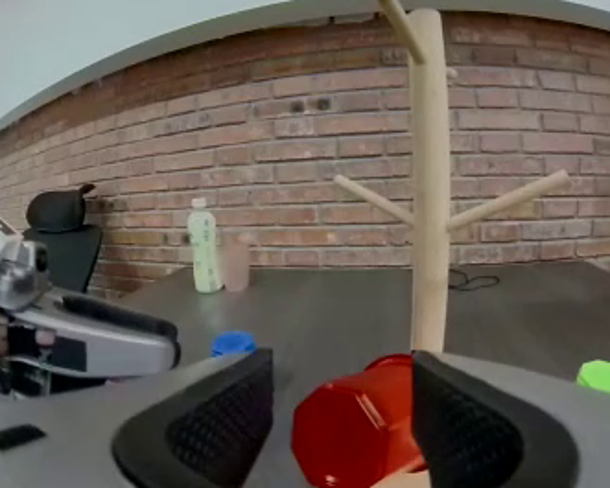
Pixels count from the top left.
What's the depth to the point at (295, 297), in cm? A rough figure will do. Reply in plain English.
Close to 60 cm.
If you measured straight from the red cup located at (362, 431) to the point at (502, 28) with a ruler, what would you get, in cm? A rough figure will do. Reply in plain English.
Estimated: 91 cm.
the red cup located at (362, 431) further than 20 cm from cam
No.
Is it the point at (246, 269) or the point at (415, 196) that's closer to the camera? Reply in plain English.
The point at (415, 196) is the nearer one.
